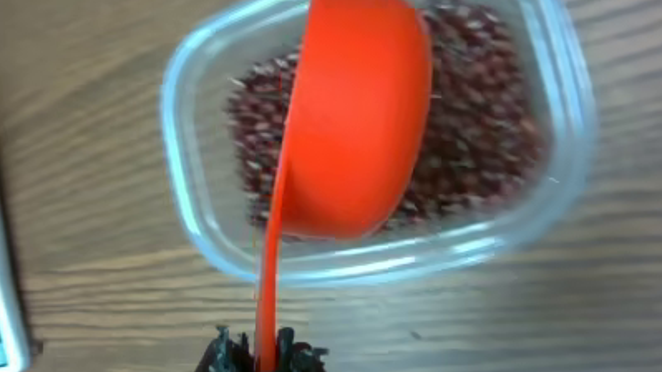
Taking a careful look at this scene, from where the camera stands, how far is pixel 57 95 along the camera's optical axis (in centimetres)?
33.3

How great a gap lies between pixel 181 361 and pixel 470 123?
0.210m

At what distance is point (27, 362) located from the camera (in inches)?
13.33

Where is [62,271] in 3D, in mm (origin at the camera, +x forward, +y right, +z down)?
(336, -176, 56)

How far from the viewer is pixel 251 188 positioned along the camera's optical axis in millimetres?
259

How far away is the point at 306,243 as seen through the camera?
22.5 centimetres

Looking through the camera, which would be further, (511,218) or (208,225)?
(208,225)

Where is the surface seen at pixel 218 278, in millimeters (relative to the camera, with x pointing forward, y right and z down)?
(303, -65, 52)

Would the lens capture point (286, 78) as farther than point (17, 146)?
No

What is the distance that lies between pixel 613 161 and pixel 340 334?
0.152 m

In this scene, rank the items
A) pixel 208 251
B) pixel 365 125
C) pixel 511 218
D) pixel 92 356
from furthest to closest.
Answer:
pixel 92 356, pixel 208 251, pixel 511 218, pixel 365 125

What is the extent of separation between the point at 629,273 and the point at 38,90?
0.350 m

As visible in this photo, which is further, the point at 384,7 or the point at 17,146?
the point at 17,146

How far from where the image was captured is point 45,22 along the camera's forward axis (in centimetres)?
33.5

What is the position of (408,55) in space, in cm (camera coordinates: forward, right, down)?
(10.9, 1.5, -2.6)

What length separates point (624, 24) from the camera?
0.243 metres

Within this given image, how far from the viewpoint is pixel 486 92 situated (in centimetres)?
23.1

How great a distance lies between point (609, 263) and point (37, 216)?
330 millimetres

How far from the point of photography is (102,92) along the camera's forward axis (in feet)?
1.060

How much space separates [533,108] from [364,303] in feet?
0.411

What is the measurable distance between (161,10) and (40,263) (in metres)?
0.184

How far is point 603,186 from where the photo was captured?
248mm

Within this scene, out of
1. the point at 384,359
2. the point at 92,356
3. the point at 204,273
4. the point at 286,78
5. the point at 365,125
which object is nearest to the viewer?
the point at 365,125
